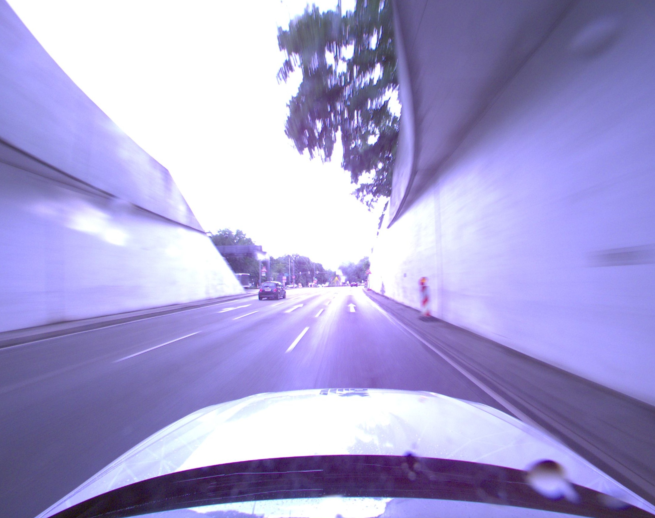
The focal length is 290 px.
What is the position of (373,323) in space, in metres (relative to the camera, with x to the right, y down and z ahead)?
(1.62, 2.23, 9.97)

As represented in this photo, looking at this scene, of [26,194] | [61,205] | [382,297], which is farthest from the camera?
[382,297]

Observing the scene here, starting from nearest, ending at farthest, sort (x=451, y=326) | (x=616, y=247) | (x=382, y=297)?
1. (x=616, y=247)
2. (x=451, y=326)
3. (x=382, y=297)

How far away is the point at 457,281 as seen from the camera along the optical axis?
824cm

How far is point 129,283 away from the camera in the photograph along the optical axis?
1377 cm

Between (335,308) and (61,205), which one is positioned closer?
(61,205)

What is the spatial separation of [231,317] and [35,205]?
22.8ft

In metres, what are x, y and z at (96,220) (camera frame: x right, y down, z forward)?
(-9.12, -1.46, 12.14)

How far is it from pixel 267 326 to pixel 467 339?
19.4ft

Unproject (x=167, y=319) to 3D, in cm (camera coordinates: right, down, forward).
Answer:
(-582, 222, 1084)

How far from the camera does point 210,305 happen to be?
16947 mm

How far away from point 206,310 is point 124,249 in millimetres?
4388

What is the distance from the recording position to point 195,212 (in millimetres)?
19967

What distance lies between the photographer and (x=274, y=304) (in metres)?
17.5

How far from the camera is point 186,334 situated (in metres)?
7.94

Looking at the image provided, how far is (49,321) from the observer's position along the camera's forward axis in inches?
367

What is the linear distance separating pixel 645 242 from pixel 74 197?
15.2 metres

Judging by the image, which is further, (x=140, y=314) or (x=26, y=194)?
(x=140, y=314)

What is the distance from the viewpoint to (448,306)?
29.3 feet

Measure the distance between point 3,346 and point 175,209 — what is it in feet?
39.2

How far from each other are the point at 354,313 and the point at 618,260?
10.1 m

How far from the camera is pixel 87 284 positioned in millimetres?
11536

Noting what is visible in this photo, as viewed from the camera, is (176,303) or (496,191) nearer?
(496,191)
